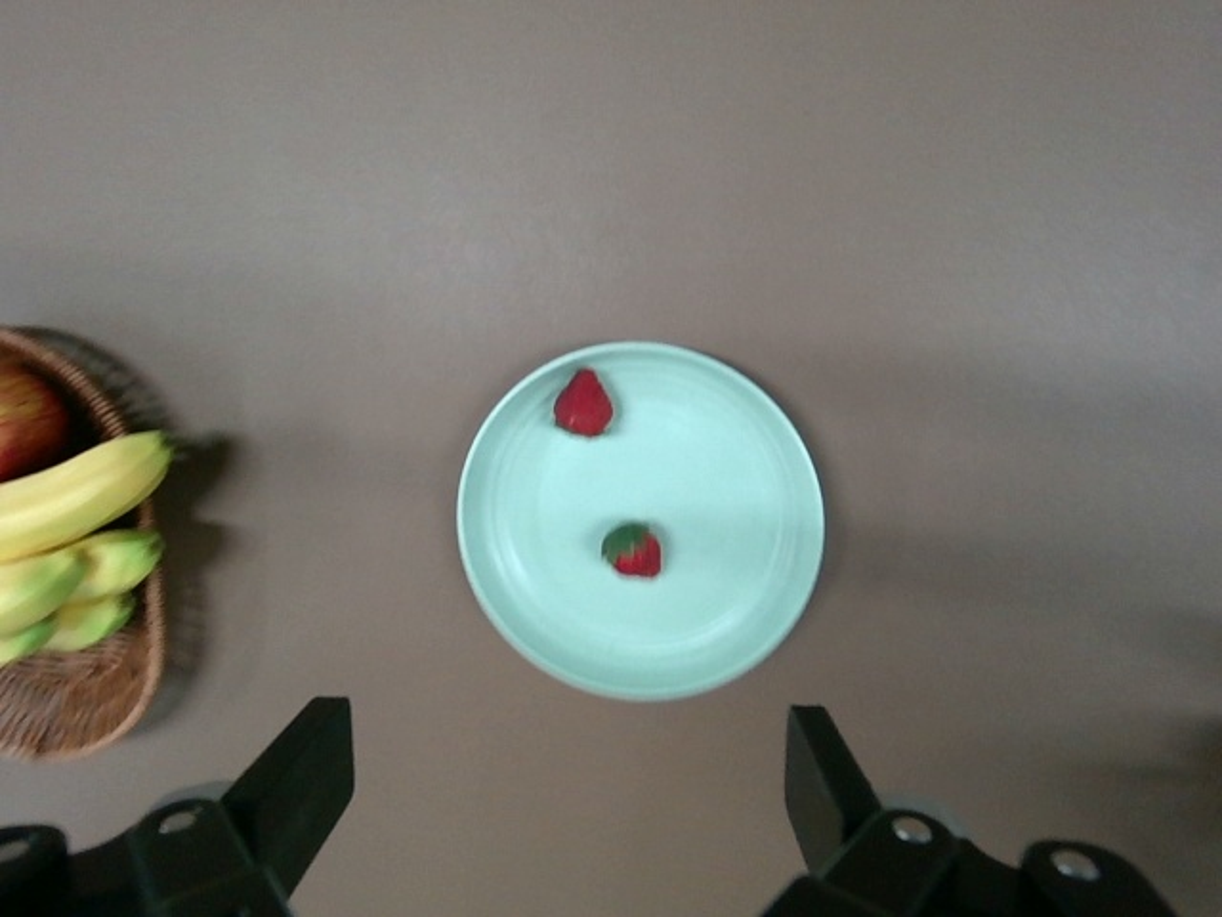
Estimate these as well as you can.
**Question:** the plate at pixel (701, 459), width
(in m) Leave out the unit.
**Answer:** 0.199

**Question:** the strawberry at pixel (583, 409), width
(in m) Leave out the unit.
**Answer:** 0.028

**Question:** i need the depth for the plate at pixel (701, 459)
(in m) Leave out the unit.
**Answer:** 0.409

